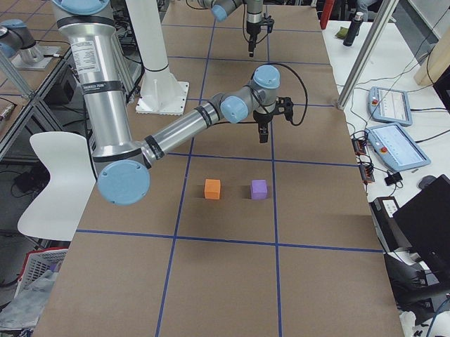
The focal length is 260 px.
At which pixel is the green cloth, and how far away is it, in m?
(343, 31), 2.038 m
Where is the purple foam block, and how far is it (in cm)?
(259, 187), 108.2 cm
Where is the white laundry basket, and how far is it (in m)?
(36, 262), 1.615 m
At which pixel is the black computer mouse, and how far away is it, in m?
(425, 180), 1.267 m
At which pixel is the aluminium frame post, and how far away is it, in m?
(385, 12), 1.017 m
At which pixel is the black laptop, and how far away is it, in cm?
(425, 221), 87.4 cm
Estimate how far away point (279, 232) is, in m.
1.031
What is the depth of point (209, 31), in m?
1.903
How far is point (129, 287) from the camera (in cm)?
91.4
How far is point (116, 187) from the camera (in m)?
0.604
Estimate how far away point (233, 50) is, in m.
1.771
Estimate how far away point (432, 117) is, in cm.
155.5
